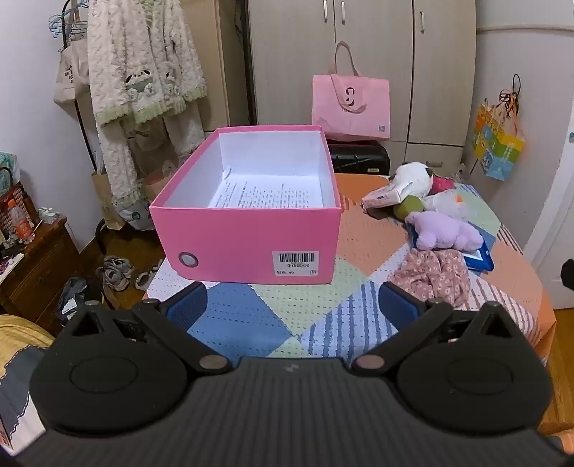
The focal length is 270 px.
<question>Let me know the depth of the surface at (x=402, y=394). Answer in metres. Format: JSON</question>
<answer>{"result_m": 0.046}</answer>
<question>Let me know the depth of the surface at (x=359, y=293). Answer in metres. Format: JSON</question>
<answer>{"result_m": 0.303}</answer>
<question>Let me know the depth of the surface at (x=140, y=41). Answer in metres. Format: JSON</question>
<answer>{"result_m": 0.695}</answer>
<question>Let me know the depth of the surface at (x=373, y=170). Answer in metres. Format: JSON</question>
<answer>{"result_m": 1.008}</answer>
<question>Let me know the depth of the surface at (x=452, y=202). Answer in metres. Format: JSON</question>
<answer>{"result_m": 0.350}</answer>
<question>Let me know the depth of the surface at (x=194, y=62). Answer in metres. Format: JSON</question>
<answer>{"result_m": 0.966}</answer>
